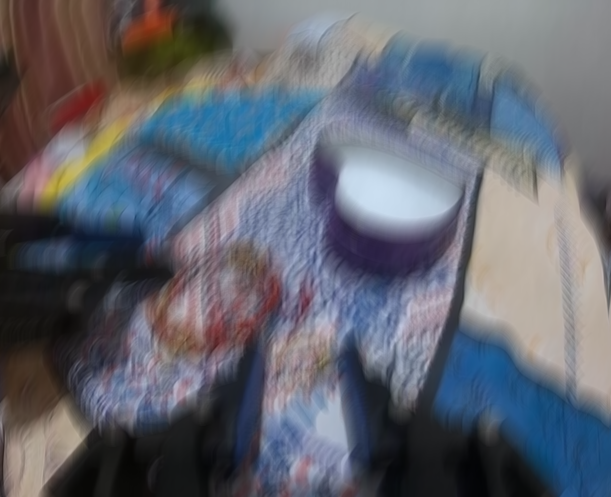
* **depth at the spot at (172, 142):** 23.4 cm
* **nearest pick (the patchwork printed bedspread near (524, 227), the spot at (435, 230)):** the spot at (435, 230)
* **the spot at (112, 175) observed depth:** 20.6 cm
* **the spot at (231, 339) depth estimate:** 12.3 cm
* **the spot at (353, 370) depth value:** 9.7 cm
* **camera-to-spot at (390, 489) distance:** 6.9 cm
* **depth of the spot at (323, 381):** 10.9 cm
